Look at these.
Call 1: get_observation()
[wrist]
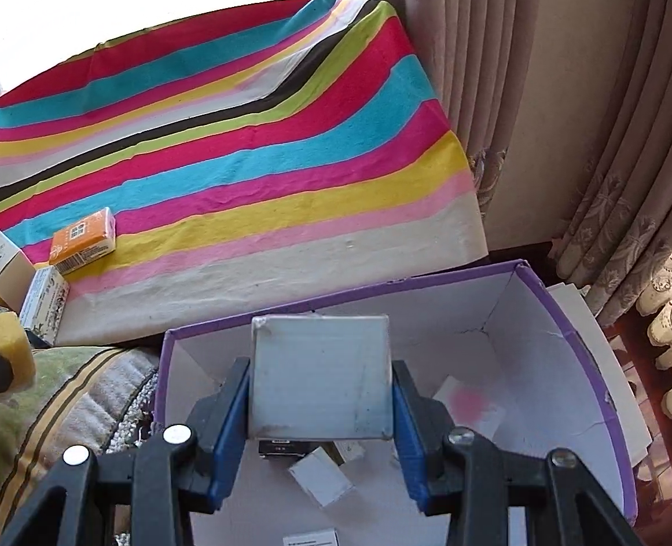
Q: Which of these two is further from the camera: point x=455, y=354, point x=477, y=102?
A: point x=477, y=102
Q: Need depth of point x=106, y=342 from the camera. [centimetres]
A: 24.6
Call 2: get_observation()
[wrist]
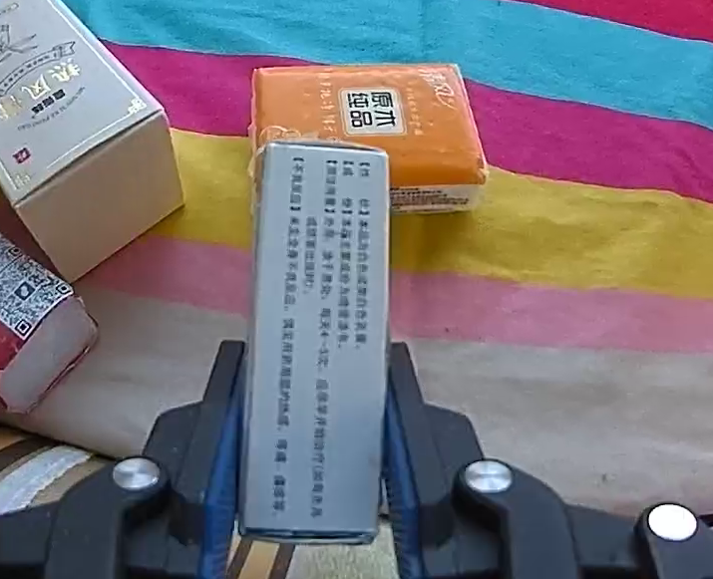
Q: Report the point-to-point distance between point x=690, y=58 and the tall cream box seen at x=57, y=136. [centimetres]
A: 28.8
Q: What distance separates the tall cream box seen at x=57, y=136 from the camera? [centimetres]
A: 15.3
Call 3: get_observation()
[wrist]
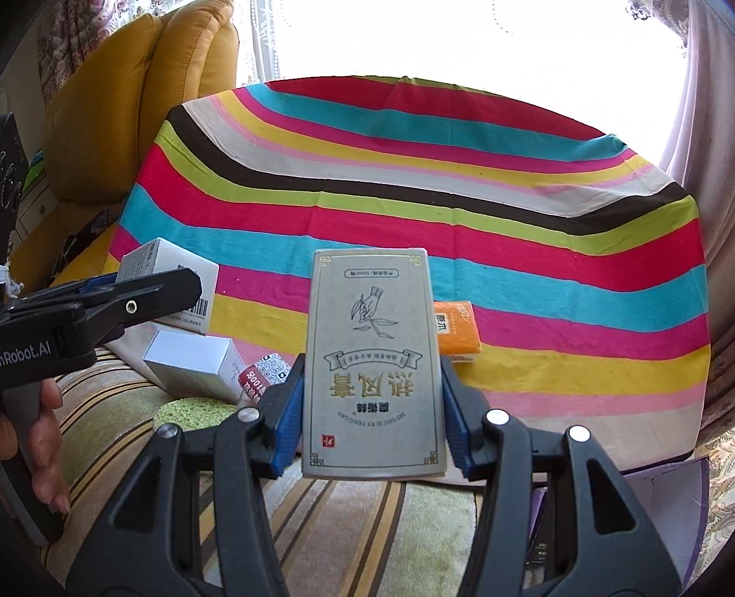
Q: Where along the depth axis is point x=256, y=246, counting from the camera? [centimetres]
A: 33.5
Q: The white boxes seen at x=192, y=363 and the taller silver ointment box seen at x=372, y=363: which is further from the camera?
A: white boxes
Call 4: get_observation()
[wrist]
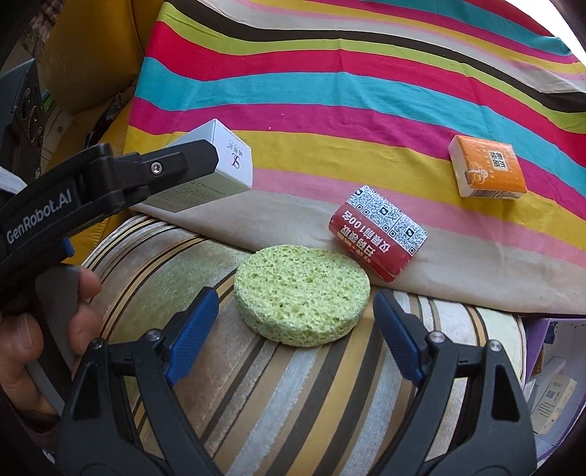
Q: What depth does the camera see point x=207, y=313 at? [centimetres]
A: 9.5
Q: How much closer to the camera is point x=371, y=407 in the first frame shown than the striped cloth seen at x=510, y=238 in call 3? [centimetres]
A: 24.2
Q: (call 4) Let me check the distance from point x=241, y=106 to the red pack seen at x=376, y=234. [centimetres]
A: 21.6
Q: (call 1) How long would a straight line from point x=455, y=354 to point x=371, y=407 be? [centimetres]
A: 26.5
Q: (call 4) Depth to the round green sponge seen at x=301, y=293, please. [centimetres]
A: 10.9
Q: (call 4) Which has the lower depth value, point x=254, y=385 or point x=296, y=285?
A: point x=254, y=385
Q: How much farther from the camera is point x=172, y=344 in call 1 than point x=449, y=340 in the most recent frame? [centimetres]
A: 17.8
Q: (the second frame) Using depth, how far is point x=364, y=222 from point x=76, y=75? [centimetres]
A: 11.2
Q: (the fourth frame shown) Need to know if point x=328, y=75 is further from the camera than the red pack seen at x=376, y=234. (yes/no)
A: yes
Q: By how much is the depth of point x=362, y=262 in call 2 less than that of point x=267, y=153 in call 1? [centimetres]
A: 28.6
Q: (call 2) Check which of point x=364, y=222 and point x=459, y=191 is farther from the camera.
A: point x=459, y=191
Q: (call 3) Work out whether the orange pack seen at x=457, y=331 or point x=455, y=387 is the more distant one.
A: orange pack seen at x=457, y=331
